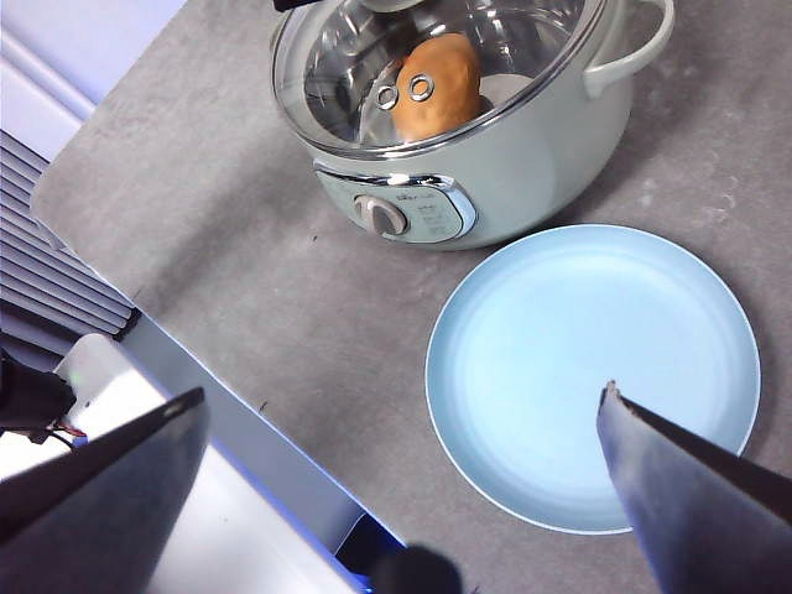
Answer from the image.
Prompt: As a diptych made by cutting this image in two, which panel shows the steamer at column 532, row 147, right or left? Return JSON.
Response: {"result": "right"}

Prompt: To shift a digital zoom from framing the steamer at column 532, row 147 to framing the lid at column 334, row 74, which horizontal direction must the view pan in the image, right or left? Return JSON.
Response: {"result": "left"}

